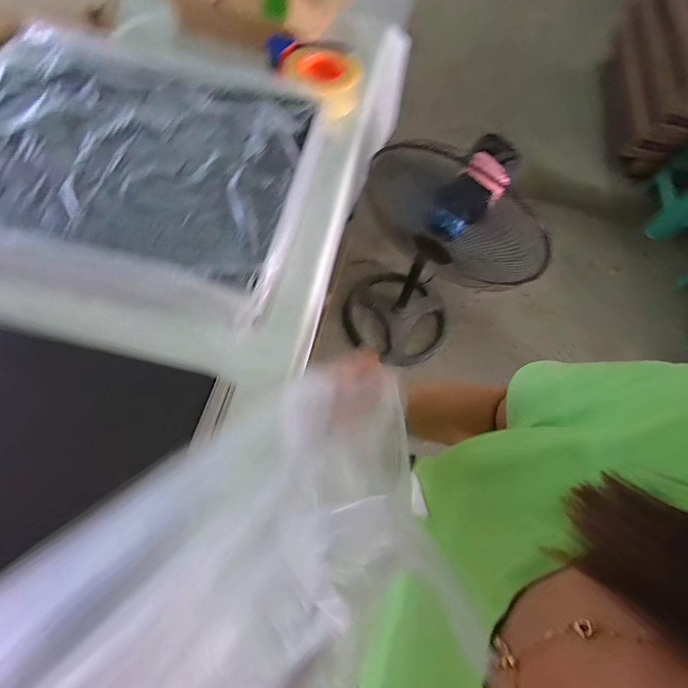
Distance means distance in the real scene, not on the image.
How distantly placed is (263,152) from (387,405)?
1.598ft

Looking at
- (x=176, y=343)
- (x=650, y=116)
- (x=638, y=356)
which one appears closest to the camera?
(x=176, y=343)

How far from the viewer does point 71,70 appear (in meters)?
0.57

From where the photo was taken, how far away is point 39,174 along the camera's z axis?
49.4 cm

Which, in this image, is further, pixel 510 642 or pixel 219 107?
pixel 219 107

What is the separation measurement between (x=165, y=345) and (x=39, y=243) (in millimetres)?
202

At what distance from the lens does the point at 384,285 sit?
148.7cm

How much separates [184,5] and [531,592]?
3.175 ft

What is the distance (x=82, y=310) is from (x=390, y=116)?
95.8cm

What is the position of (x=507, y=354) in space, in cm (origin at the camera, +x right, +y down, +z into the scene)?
(65.5, 4.2, 148.9)

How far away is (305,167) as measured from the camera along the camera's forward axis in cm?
55.8

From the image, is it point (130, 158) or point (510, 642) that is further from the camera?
point (130, 158)

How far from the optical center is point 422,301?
4.812 ft

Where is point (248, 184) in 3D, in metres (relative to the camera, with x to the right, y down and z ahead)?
(-0.135, -0.225, 0.518)

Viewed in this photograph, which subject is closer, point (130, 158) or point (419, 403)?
point (419, 403)

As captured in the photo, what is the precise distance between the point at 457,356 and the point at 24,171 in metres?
1.40

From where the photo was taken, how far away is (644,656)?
0.450ft

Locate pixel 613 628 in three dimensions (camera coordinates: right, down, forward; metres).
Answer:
(0.105, 0.111, 0.146)

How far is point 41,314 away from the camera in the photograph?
43.4cm

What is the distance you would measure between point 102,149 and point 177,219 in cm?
17.5

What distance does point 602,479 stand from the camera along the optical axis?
182 millimetres

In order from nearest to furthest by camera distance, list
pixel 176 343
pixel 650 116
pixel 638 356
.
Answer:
pixel 176 343 → pixel 638 356 → pixel 650 116

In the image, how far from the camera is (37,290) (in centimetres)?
43.6
